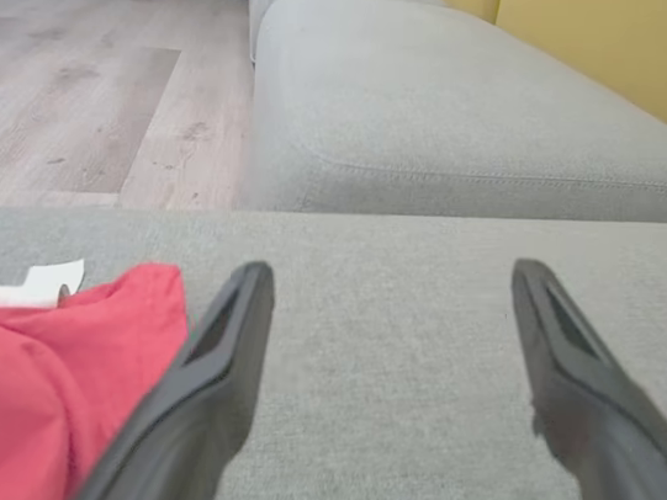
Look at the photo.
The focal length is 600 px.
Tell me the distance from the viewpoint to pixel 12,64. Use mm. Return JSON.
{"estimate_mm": 1864}
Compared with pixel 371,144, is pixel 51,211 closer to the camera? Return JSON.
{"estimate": true}
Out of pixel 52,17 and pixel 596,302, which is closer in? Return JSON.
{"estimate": "pixel 596,302"}
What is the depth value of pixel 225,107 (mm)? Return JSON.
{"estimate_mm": 1716}
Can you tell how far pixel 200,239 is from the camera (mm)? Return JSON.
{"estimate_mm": 350}
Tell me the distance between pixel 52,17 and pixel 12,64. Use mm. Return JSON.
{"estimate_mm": 709}
